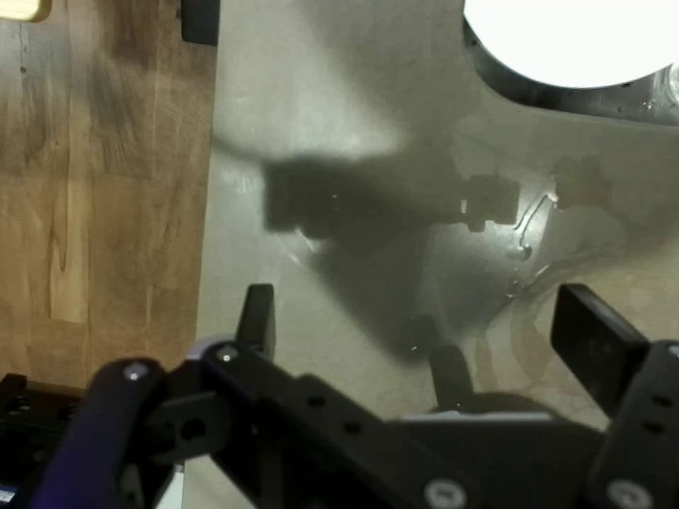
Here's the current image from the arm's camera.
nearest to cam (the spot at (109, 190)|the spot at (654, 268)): spot at (654, 268)
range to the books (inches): No books in view
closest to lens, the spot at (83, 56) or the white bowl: white bowl
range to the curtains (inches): No curtains in this image
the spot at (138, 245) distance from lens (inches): 47
